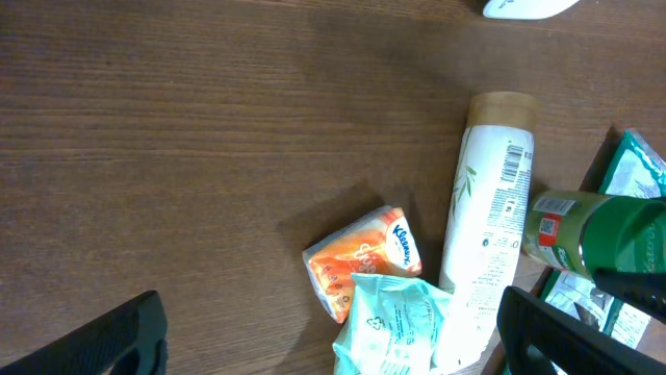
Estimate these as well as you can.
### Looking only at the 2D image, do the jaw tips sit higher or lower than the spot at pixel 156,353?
Higher.

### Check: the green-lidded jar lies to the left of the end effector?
No.

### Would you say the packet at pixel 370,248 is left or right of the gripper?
right

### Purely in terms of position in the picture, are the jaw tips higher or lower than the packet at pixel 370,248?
Lower.

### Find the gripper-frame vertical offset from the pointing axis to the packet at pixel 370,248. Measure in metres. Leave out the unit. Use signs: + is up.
-0.063

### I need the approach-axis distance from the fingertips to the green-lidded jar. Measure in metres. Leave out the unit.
0.126

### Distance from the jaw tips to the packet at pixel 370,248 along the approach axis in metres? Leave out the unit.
0.114

